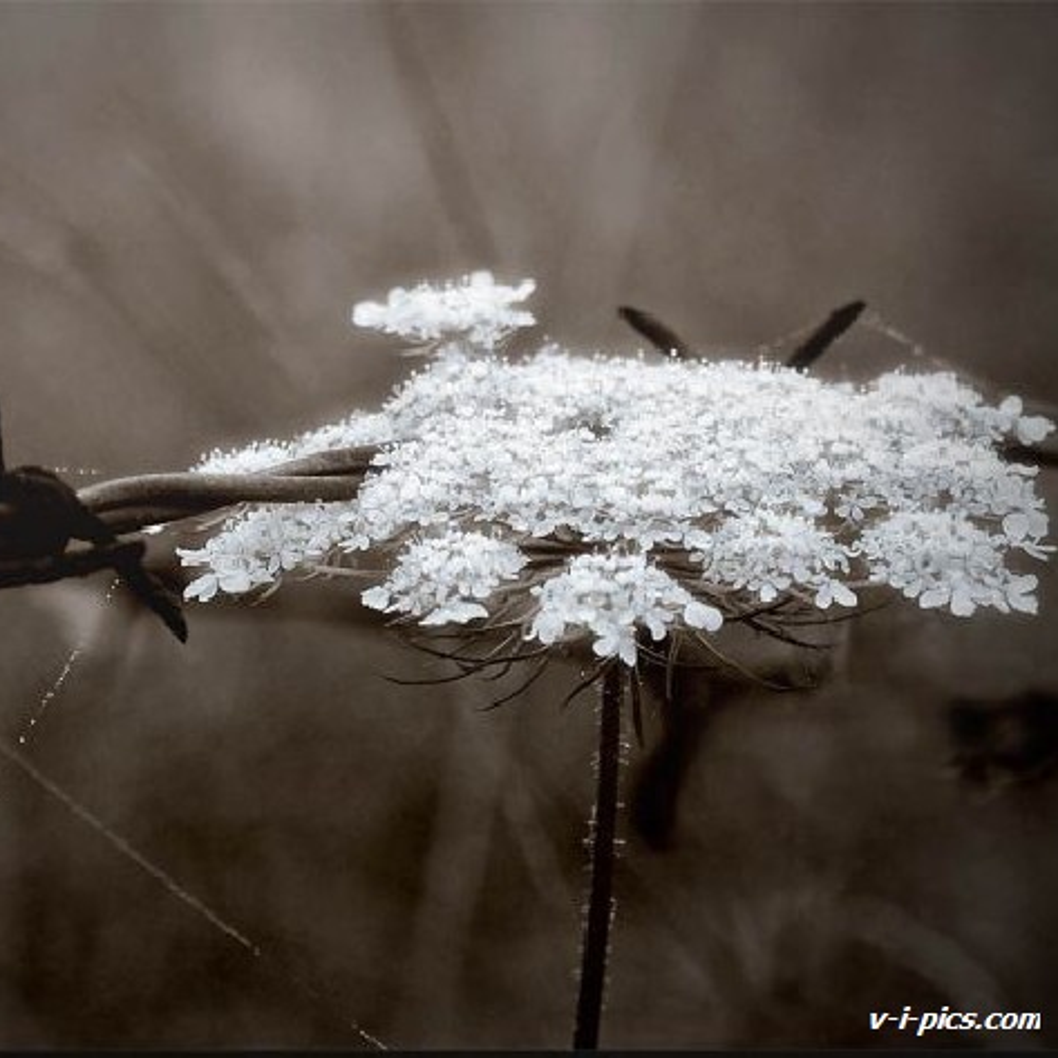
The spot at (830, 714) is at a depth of 24 cm.
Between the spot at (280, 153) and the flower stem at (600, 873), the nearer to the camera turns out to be the flower stem at (600, 873).
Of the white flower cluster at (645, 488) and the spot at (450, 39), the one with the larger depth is the spot at (450, 39).
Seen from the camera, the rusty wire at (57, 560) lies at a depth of 17 cm.
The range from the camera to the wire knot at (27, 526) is 16 cm.
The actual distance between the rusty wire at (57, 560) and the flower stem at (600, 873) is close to 7 cm.
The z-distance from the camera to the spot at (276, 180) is 23 cm.
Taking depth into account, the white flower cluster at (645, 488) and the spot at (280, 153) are 9 cm apart.
